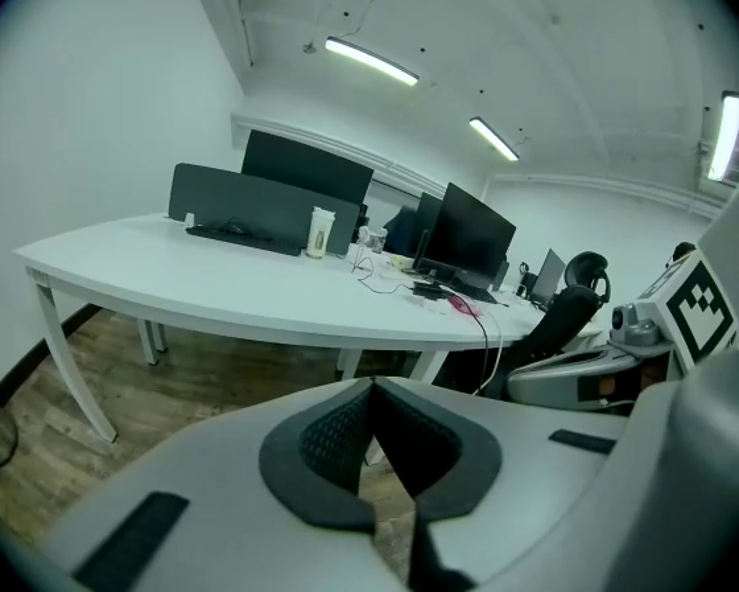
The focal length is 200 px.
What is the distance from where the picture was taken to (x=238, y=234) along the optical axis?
2.232 ft

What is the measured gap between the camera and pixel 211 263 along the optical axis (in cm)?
43.1

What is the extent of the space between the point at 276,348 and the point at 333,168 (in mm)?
1162

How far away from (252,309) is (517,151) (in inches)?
191.76

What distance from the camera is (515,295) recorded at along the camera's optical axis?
5.103 ft

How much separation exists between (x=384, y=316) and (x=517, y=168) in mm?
4906

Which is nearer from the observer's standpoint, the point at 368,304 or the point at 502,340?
the point at 368,304

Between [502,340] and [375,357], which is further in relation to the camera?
[375,357]

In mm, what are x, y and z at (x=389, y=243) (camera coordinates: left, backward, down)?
(-175, -1661, -444)

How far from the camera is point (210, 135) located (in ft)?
5.26

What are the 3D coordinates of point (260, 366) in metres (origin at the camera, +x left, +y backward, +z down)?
(0.651, -1.094, 0.432)

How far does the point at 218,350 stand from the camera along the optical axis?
3.479 ft

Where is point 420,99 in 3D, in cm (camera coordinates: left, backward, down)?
(-87.1, -245.6, -330.0)

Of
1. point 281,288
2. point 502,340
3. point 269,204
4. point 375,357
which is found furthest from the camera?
point 375,357

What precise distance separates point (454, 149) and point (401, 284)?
4164 millimetres

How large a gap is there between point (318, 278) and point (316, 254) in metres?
0.21

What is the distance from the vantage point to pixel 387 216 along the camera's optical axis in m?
4.01

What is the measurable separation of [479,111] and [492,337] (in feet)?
12.71

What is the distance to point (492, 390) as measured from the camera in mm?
729

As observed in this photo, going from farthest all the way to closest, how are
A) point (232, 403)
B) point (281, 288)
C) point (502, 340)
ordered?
point (232, 403), point (502, 340), point (281, 288)

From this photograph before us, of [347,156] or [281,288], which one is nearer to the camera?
[281,288]

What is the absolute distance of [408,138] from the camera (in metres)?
3.00

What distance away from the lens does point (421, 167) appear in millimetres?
3324
